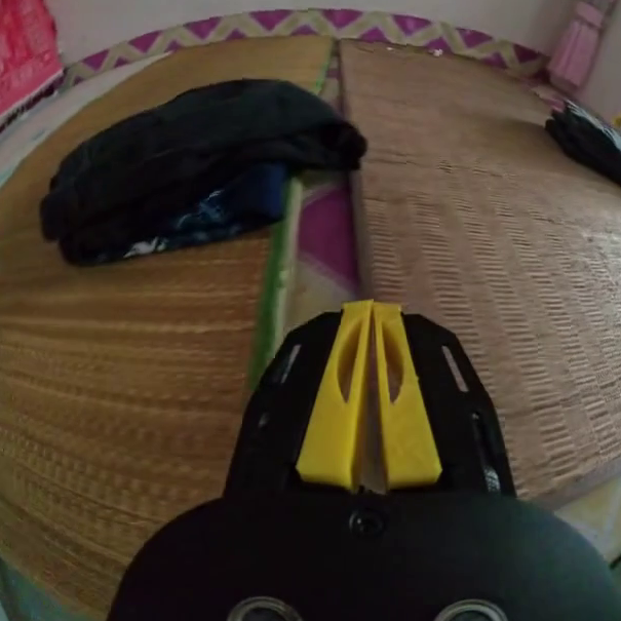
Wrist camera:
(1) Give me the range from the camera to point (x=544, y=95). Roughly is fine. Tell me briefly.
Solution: The camera depth at point (x=544, y=95) is 38 in.
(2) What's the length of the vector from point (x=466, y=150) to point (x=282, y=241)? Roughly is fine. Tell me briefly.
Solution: The estimated distance from point (x=282, y=241) to point (x=466, y=150) is 19 in.
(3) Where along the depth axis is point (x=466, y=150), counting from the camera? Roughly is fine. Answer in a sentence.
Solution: From the viewpoint of this photo, point (x=466, y=150) is 20 in away.
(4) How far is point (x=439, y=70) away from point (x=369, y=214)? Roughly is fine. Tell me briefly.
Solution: The distance from point (x=439, y=70) to point (x=369, y=214) is 49 in.
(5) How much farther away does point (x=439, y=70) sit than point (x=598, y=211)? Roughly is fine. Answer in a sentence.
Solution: The depth of point (x=439, y=70) exceeds that of point (x=598, y=211) by 22 in.
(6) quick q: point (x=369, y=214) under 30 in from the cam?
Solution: Yes
